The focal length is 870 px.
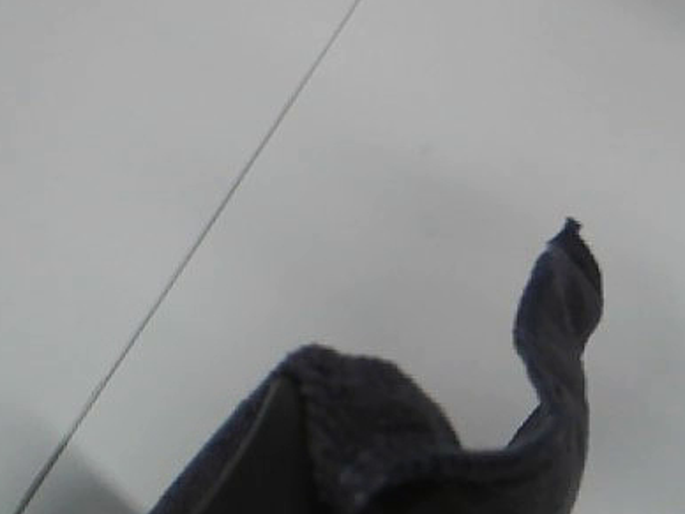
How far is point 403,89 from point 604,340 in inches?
9.40

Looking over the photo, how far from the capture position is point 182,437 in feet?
2.110

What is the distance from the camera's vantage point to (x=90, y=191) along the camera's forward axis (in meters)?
0.747

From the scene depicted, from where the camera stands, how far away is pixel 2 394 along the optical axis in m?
0.719

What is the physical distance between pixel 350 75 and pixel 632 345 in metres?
0.294

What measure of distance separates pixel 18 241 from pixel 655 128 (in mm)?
528

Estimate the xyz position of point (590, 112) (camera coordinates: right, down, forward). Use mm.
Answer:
(168, -98, 591)

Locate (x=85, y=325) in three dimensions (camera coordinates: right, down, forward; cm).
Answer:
(-20.8, 5.6, 70.8)

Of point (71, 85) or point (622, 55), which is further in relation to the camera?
point (71, 85)

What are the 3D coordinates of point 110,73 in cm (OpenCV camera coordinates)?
(-21.1, -16.6, 77.9)

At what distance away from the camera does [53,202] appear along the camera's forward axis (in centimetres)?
75.9

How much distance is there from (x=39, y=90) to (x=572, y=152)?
498 mm

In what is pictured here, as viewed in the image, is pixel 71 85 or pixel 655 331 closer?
pixel 655 331

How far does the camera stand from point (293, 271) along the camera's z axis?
0.647m

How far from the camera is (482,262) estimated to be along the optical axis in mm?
591

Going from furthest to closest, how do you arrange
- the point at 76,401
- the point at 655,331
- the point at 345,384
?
the point at 76,401
the point at 655,331
the point at 345,384

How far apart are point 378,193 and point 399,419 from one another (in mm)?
539

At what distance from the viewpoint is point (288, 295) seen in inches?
25.32

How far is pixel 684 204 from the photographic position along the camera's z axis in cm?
55.0

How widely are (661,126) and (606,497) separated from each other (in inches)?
9.26

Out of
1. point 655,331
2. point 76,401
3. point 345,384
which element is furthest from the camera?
point 76,401

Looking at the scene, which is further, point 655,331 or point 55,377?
point 55,377

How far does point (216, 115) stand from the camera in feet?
2.359
